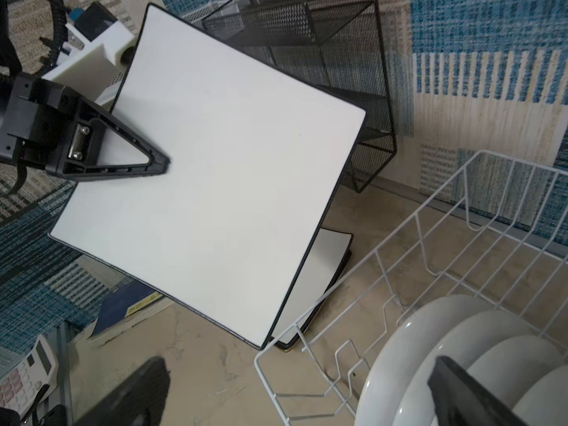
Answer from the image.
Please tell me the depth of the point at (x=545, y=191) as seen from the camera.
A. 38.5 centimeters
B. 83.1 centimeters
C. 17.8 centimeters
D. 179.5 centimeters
A
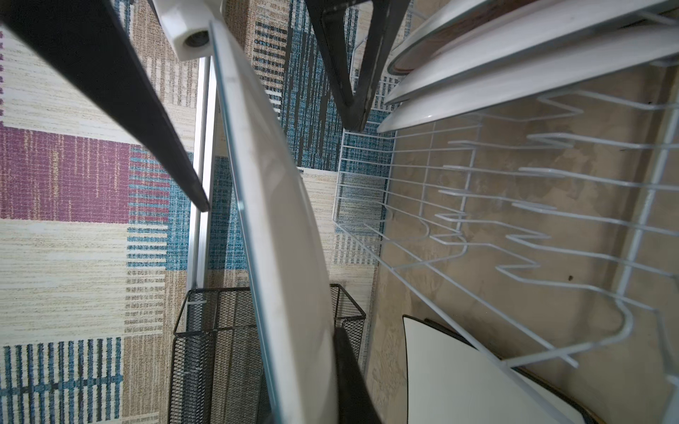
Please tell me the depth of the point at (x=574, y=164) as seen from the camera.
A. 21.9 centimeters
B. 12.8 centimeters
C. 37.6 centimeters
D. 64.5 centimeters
A
